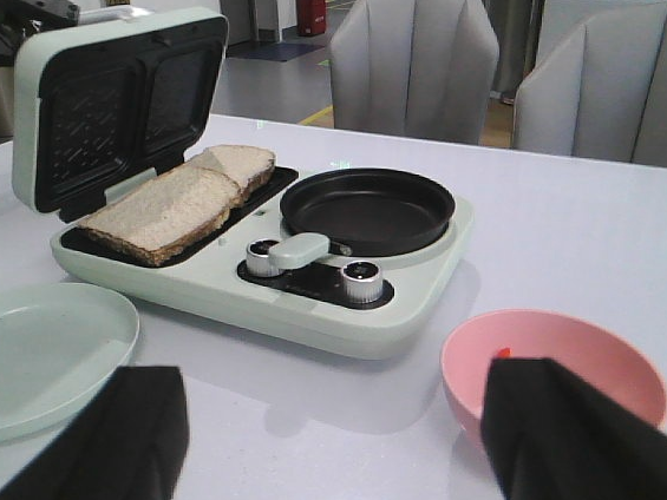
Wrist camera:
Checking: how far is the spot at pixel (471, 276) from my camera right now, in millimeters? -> 573
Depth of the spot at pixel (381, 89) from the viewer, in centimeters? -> 176.4
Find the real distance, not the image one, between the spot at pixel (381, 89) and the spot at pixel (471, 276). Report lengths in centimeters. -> 129.8
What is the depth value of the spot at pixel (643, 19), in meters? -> 1.171
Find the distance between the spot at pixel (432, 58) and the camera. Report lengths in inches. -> 67.3
